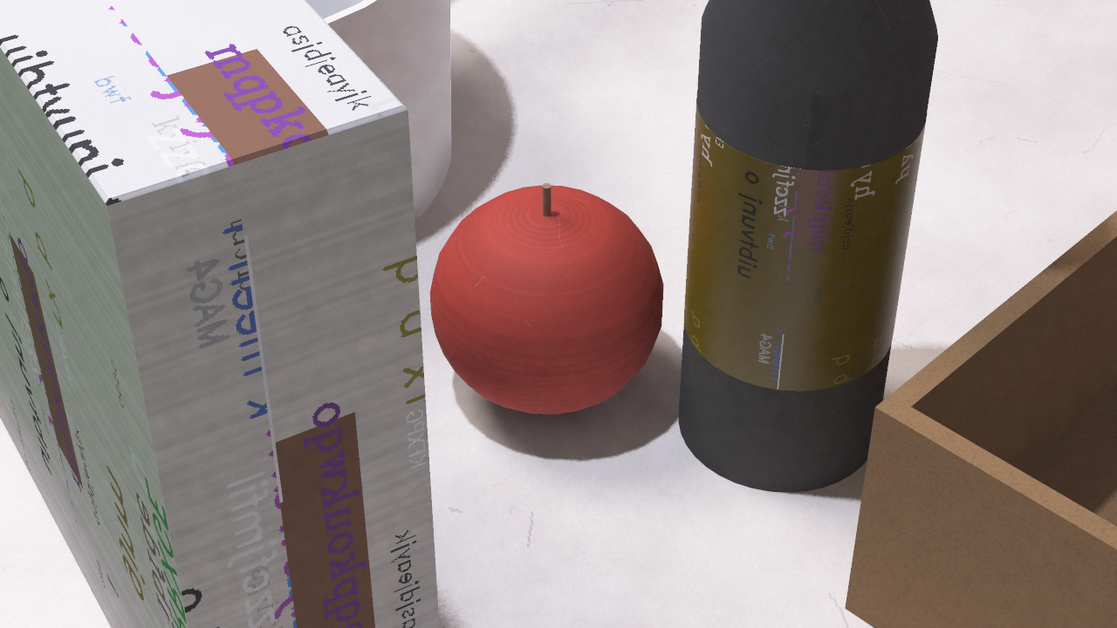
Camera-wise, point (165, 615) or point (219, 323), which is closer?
Point (219, 323)
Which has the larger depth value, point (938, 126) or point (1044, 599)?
Point (938, 126)
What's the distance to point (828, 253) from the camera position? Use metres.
0.490 meters
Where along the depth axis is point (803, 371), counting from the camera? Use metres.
0.516 meters
